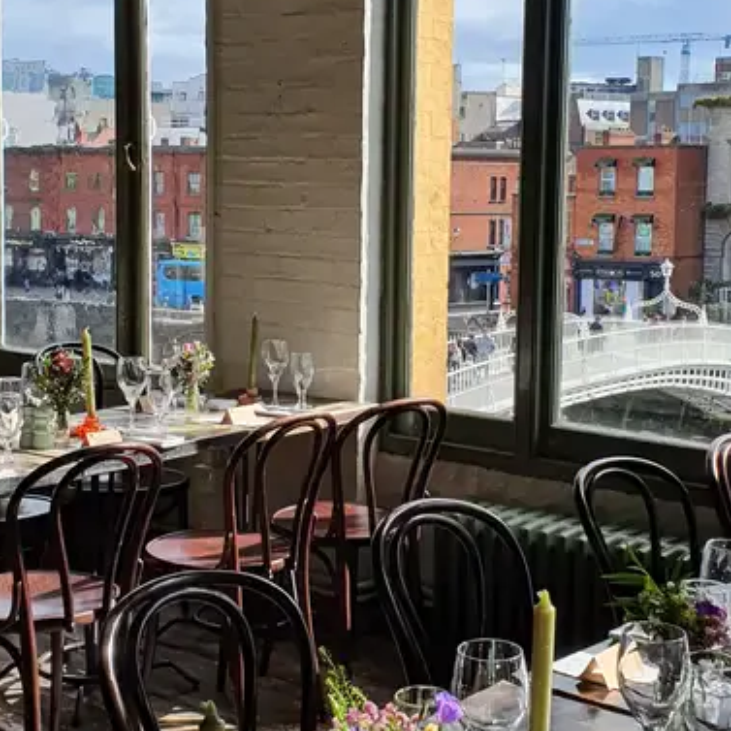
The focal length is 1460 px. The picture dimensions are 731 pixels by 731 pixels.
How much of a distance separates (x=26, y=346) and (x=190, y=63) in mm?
1572

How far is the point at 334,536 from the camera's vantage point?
4503 millimetres

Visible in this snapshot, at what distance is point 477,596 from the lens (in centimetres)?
302

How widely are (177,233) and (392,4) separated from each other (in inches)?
53.4

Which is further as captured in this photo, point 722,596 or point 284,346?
point 284,346

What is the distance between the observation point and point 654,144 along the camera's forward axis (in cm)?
454

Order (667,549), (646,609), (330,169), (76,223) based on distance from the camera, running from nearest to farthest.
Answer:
1. (646,609)
2. (667,549)
3. (330,169)
4. (76,223)

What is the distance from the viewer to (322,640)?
4857 mm

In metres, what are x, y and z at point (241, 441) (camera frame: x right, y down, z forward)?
(-0.36, 0.22, 4.28)

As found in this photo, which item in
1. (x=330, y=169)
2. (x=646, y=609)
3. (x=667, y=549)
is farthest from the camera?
(x=330, y=169)

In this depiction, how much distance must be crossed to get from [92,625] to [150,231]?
212 cm

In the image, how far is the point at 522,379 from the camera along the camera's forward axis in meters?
4.88

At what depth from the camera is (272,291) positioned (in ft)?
17.7

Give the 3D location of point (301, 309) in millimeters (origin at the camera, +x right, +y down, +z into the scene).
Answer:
(-233, -206, 5313)

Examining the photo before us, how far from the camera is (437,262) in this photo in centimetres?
514

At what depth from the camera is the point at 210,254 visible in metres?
5.60

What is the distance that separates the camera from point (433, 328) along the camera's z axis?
5.17 meters

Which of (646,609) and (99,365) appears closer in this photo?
(646,609)

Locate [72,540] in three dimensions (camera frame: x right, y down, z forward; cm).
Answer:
(-117, 70, 589)

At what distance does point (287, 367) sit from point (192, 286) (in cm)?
81

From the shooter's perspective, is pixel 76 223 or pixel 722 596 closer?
pixel 722 596

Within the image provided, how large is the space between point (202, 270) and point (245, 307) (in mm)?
374

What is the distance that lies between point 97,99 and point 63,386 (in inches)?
78.2
